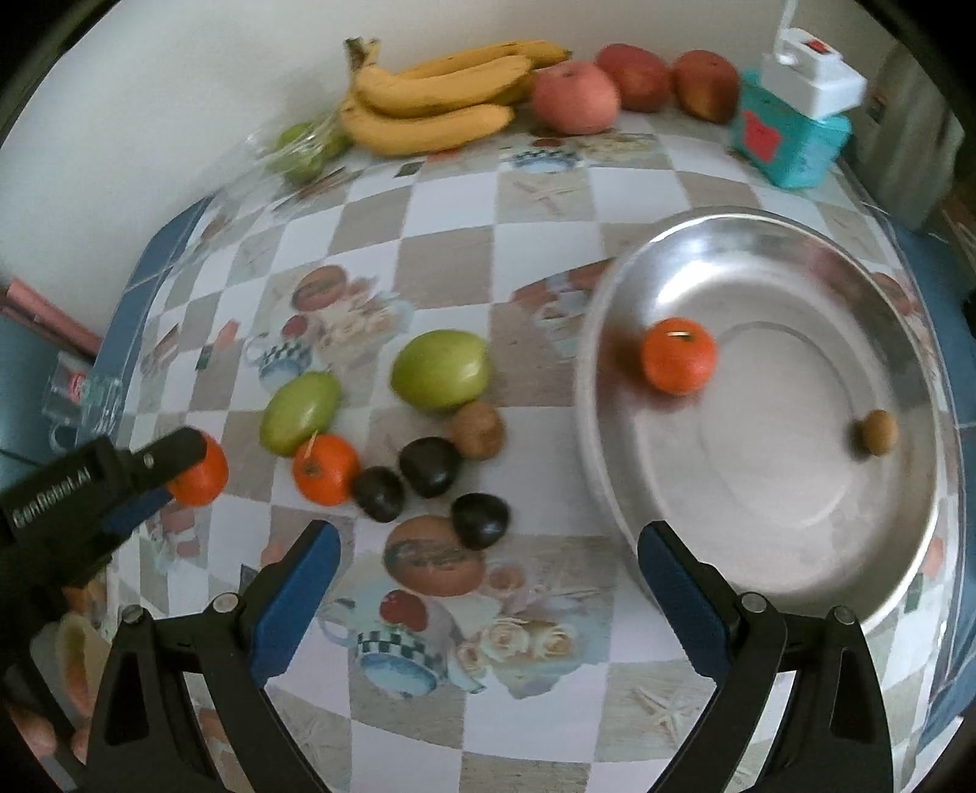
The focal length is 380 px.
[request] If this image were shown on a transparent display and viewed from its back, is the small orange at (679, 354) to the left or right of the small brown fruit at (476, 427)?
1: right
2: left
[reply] 2
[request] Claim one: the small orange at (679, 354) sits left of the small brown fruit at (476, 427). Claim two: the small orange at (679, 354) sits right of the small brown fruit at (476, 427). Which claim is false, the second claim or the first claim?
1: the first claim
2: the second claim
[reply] 1
